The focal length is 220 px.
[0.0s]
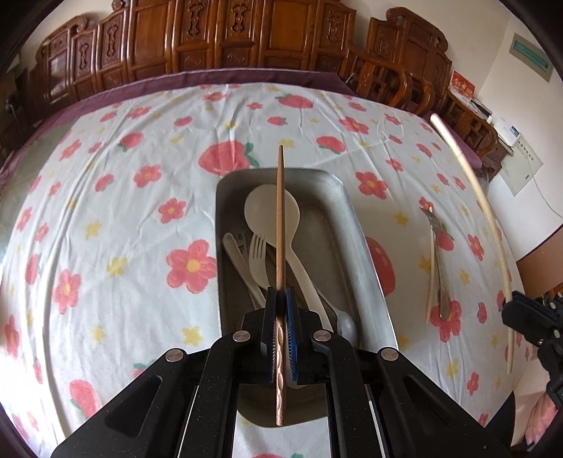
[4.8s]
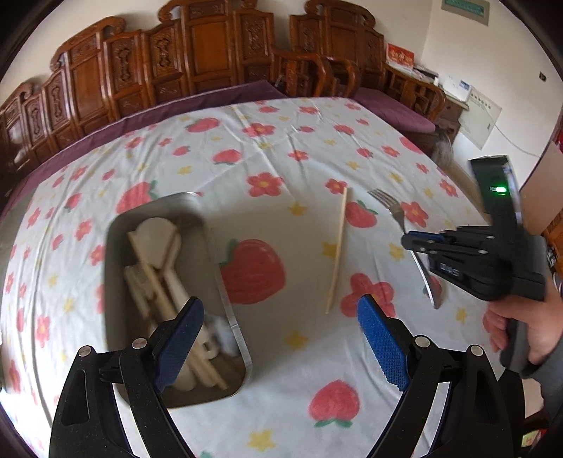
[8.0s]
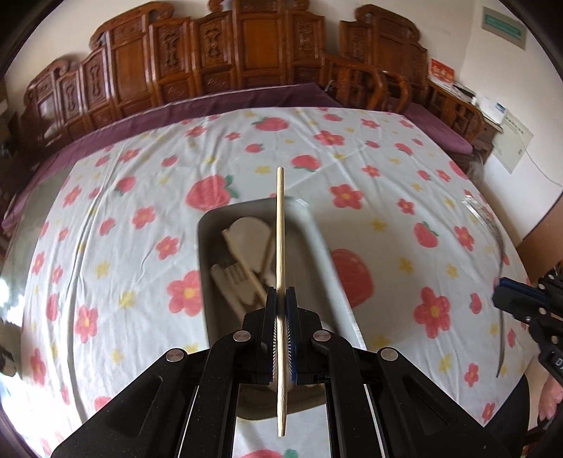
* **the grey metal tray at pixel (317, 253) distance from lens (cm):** 23
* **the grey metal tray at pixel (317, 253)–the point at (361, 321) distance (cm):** 9
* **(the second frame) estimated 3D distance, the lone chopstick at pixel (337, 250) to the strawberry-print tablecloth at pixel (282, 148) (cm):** 23
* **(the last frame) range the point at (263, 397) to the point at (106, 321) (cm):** 21
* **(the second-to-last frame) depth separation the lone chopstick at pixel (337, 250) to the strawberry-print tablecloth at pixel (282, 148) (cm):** 12
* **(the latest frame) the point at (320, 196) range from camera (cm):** 32
